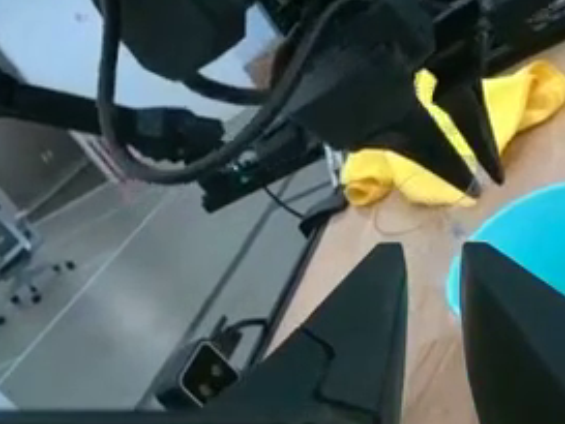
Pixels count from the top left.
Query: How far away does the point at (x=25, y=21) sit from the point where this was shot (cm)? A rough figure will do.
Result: The distance between the lens and the point at (x=25, y=21) is 477 centimeters.
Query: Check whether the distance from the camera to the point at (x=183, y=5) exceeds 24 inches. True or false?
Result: false
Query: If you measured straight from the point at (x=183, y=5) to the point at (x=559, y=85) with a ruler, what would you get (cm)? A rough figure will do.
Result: From the point at (x=183, y=5) to the point at (x=559, y=85) it is 43 centimeters.
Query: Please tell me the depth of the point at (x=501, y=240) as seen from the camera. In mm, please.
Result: From the lens, the point at (x=501, y=240) is about 304 millimeters away.
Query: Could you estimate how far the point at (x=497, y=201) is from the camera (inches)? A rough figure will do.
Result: The point at (x=497, y=201) is at a depth of 20 inches.
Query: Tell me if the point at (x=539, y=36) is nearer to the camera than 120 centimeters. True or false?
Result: true
